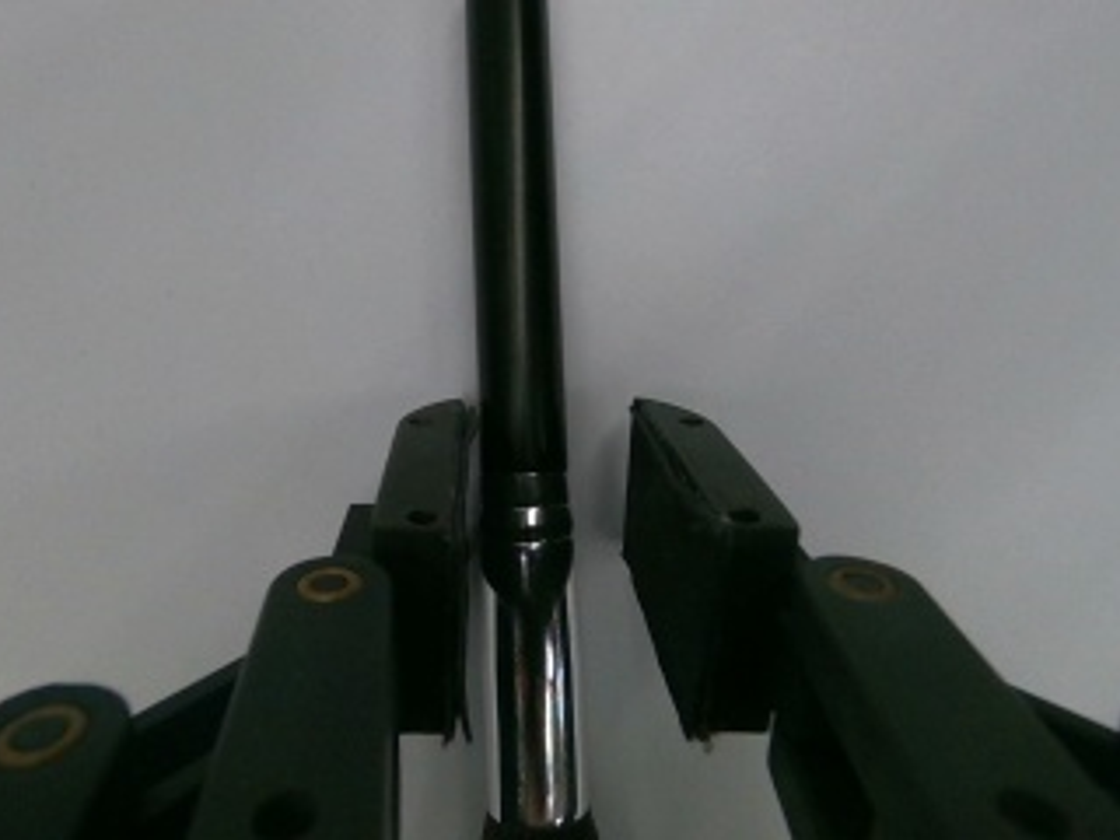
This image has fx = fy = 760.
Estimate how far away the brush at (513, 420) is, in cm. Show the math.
True size ≈ 1.0 cm
Opposite edges: (482, 421), (566, 419)
Apparent size = √((566 − 482)² + (421 − 419)²) = 84 px
Depth = focal length × true size / apparent size = 760 × 1.0 / 84 = 9.0 cm
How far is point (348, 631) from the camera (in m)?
0.06
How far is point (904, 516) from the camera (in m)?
0.11
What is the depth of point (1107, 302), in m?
0.11
